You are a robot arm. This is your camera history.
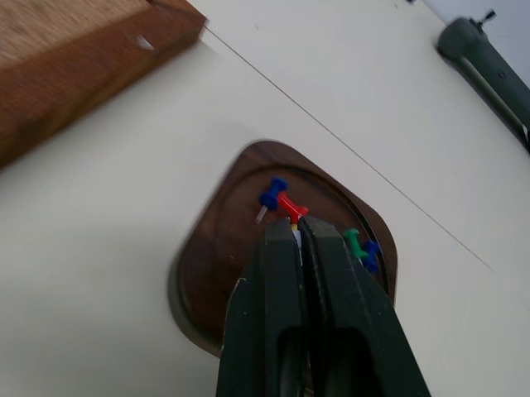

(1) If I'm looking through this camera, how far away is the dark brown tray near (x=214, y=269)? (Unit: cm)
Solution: About 11.9 cm
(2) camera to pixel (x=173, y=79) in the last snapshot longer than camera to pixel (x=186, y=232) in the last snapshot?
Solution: Yes
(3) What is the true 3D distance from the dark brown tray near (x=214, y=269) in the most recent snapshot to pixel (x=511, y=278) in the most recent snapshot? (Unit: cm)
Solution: About 26.5 cm
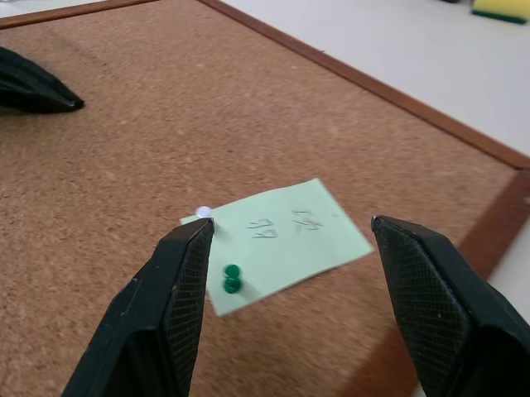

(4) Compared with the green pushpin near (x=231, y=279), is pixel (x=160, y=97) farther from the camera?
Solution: Yes
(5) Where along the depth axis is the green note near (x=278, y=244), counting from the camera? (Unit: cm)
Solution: About 14.7 cm
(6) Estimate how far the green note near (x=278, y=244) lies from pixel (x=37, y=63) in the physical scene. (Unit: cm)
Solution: About 23.1 cm
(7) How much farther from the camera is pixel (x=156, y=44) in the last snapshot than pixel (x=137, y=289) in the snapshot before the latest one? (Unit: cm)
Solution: 16.8 cm
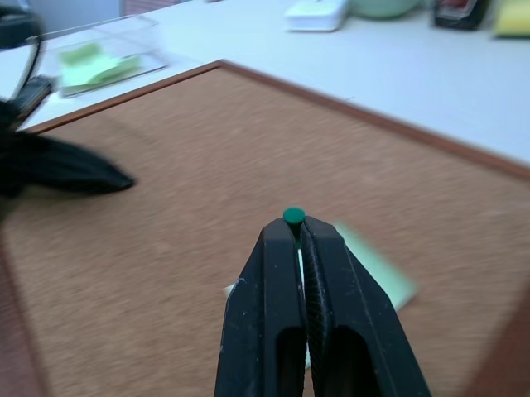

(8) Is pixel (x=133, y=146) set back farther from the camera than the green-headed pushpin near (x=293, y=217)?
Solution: Yes
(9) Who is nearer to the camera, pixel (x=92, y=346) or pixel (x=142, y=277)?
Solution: Pixel (x=92, y=346)
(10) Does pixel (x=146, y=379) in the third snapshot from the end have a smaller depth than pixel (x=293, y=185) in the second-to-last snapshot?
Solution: Yes
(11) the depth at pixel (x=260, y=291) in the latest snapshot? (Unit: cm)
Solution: About 6.6 cm
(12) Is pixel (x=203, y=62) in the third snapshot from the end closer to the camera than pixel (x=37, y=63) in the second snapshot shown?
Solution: Yes
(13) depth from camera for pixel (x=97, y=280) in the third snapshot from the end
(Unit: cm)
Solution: About 10.1 cm
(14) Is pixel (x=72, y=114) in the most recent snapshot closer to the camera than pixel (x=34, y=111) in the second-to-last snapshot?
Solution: No
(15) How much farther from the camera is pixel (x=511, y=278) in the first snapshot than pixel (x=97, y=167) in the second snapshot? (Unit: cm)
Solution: 8.9 cm
